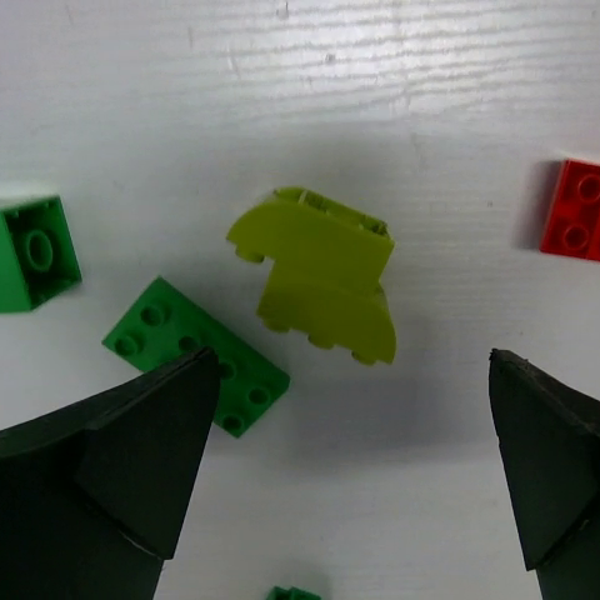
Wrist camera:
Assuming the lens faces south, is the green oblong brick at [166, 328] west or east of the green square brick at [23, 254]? West
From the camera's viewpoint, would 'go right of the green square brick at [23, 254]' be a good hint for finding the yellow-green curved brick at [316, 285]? Yes
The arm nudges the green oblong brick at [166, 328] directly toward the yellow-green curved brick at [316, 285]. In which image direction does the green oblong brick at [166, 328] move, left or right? Right
